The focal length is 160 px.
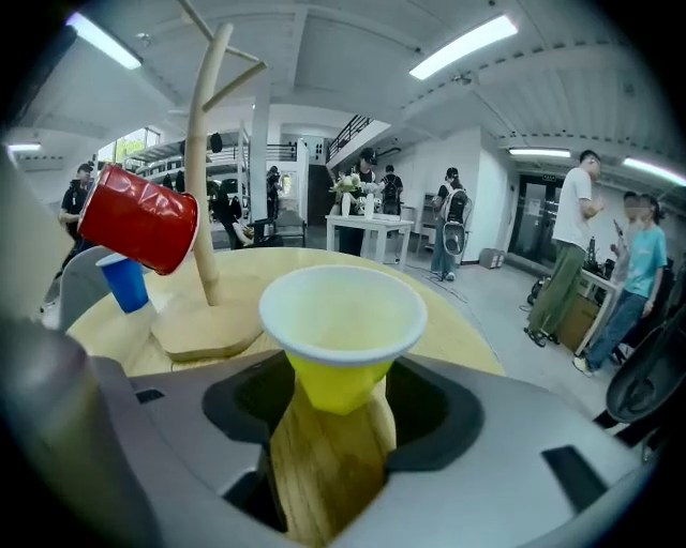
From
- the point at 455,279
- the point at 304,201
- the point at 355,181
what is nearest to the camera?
the point at 355,181

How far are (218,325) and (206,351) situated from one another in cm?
3.0

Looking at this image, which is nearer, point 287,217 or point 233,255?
point 233,255

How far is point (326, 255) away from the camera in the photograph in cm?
40.0

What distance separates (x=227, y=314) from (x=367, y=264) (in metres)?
0.278

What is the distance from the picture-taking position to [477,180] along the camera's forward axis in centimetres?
227.2

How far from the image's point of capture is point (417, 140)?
322.4 centimetres

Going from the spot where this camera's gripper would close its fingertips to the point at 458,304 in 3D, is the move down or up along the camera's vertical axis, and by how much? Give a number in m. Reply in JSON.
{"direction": "down", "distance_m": 0.322}

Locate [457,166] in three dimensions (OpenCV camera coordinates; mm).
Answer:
(2361, -2157, 2553)

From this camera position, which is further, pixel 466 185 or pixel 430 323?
pixel 466 185

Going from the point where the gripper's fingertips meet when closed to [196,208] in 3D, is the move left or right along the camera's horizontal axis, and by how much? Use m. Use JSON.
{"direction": "left", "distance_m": 0.131}

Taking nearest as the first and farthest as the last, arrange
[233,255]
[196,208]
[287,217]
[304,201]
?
[196,208] < [233,255] < [287,217] < [304,201]

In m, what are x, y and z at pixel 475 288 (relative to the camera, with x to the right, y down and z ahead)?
(1.945, 0.243, 1.963)

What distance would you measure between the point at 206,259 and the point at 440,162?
4.343 metres

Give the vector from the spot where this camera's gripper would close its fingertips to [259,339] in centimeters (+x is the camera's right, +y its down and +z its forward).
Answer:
(-6.7, 0.9, 2.6)

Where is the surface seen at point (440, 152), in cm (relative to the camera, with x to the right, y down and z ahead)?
(219.4, -266.4, 280.4)

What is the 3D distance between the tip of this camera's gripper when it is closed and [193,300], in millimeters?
188

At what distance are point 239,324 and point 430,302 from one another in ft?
0.766

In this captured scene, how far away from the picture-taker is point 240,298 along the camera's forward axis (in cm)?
17.7

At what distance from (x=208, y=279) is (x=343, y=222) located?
1290 mm

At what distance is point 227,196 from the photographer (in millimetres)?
1540

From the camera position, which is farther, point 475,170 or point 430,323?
point 475,170

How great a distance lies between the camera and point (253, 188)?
2125 mm

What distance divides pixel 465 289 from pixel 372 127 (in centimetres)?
401.6

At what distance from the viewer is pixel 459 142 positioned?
2.338m

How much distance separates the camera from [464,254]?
2.807m

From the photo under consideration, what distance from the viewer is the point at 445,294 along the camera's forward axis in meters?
1.805
